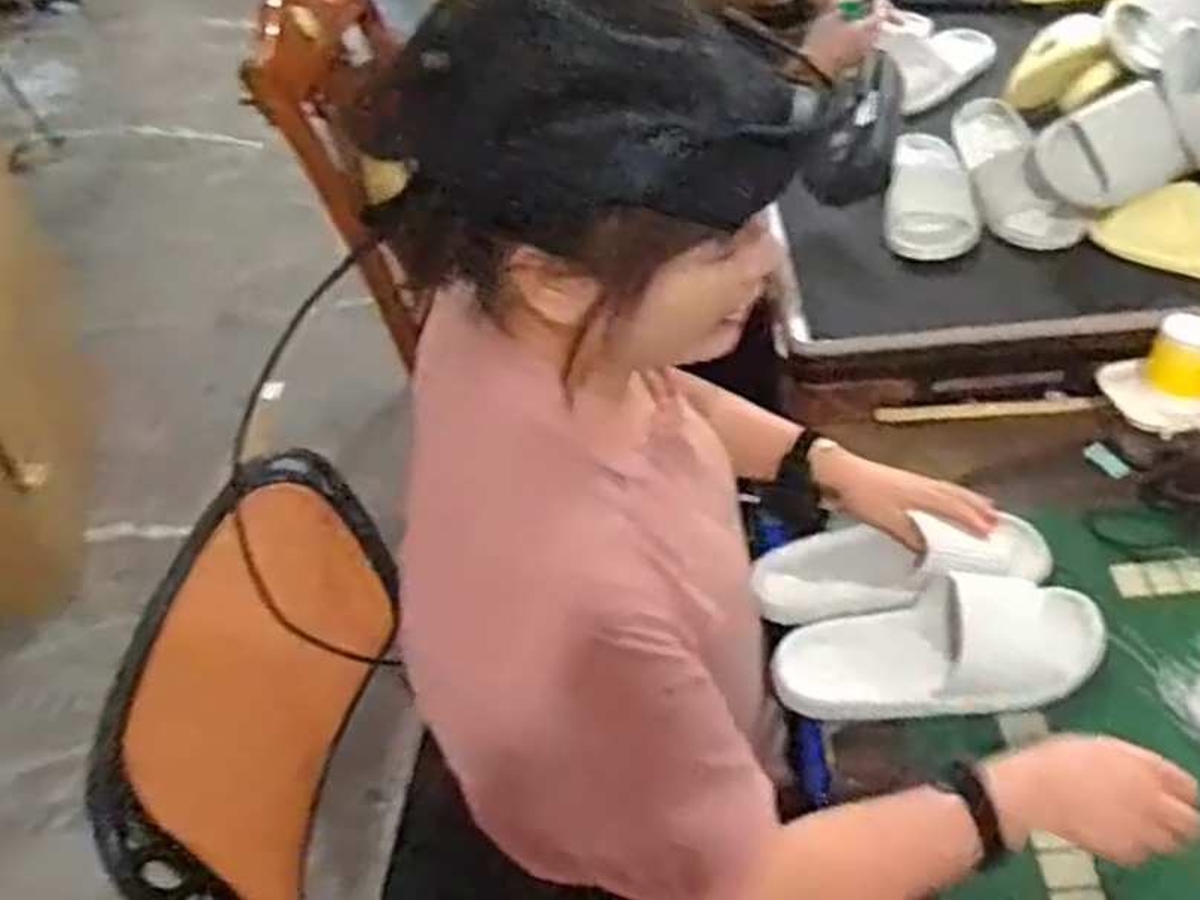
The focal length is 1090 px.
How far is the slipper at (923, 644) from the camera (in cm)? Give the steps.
Edge pixels: (772, 656), (1108, 635)
Physical size across the view ≈ 29.4 cm
Size in the image = sqrt((1108 - 772)^2 + (656 - 635)^2) = 337 px
Distance = focal length * physical size / size in the image = 1090 * 29.4 / 337 = 95.1 cm
